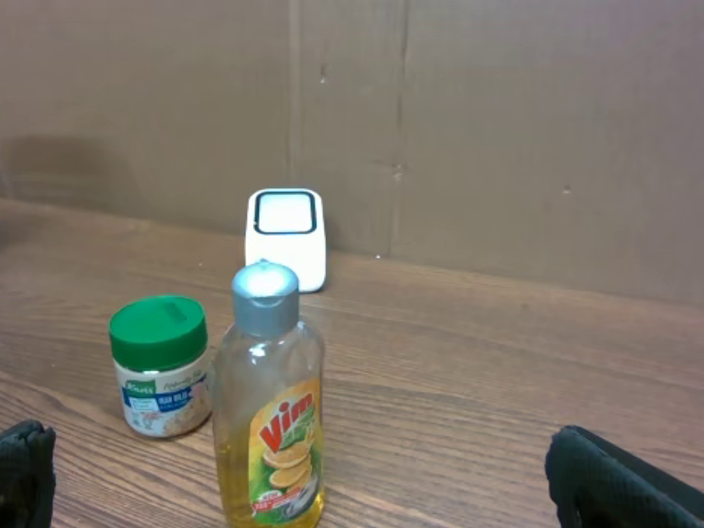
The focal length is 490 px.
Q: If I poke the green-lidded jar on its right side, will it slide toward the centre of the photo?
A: no
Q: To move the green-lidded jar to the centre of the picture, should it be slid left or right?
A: right
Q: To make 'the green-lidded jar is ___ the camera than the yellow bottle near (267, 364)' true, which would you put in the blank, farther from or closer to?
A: farther from
